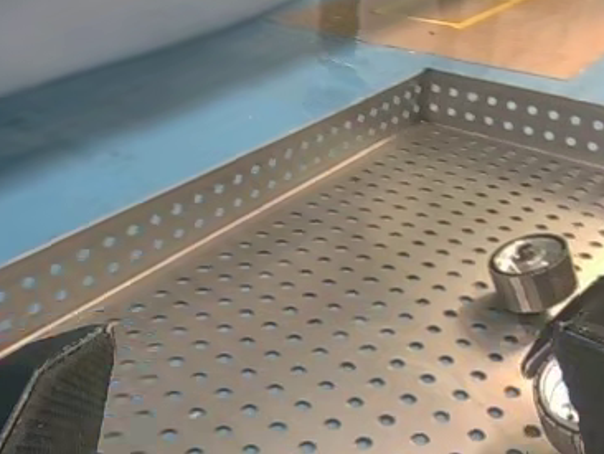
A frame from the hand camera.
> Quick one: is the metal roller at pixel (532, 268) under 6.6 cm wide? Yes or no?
yes
